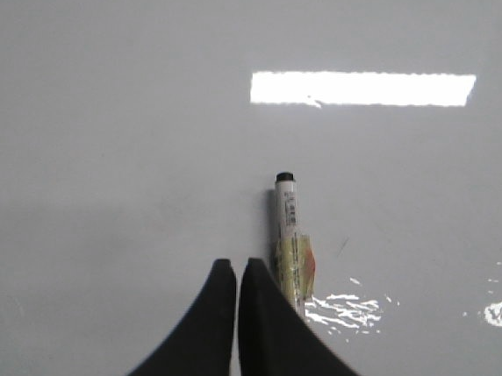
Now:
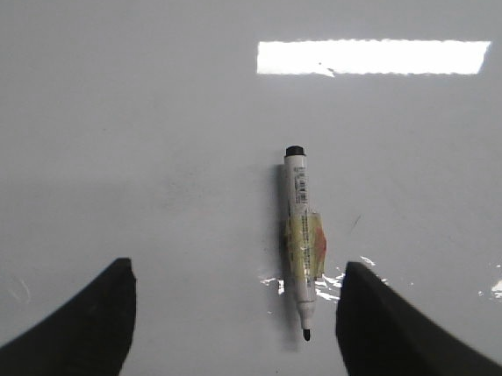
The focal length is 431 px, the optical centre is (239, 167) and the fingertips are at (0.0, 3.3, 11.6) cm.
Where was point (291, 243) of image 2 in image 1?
[281, 264]
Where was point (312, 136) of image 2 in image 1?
[302, 162]
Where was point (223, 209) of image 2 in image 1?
[216, 231]
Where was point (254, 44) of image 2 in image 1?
[247, 77]
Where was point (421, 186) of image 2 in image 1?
[406, 211]
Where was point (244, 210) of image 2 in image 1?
[236, 232]
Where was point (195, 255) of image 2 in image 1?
[188, 275]
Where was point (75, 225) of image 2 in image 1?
[70, 246]
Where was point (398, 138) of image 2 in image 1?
[383, 166]
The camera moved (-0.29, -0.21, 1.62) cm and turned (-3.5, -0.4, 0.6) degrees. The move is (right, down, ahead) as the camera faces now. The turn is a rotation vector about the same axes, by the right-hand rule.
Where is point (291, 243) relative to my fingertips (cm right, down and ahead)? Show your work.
Match in image 1: (281, 264)
Lens distortion: small
Without the rotation = (281, 264) rotated by (3.5, 0.4, -0.6) degrees = (284, 236)
Parallax in x = 284 - 291 = -7 px, too small to triangulate
Estimated depth ≈ 29.8 cm
Right of the camera = (x - centre x) × depth / focal length = (291 - 239) × 29.8 / 431 = 3.6 cm
Down from the camera = (y - centre y) × depth / focal length = (243 - 167) × 29.8 / 431 = 5.3 cm
Offset = (right, down, depth) - fingertips = (3.6, 5.3, 29.8) - (0.0, 3.3, 11.6) = (3.6, 2.0, 18.2) cm
Is that point where the fingertips would close? no
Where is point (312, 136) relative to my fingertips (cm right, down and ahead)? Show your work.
Match in image 1: (302, 162)
Lens distortion: small
Without the rotation = (302, 162) rotated by (3.5, 0.4, -0.6) degrees = (305, 135)
Parallax in x = 305 - 312 = -7 px, too small to triangulate
Estimated depth ≈ 33.2 cm
Right of the camera = (x - centre x) × depth / focal length = (312 - 239) × 33.2 / 431 = 5.6 cm
Down from the camera = (y - centre y) × depth / focal length = (136 - 167) × 33.2 / 431 = -2.4 cm
Offset = (right, down, depth) - fingertips = (5.6, -2.4, 33.2) - (0.0, 3.3, 11.6) = (5.6, -5.7, 21.6) cm
Is that point where the fingertips would close? no
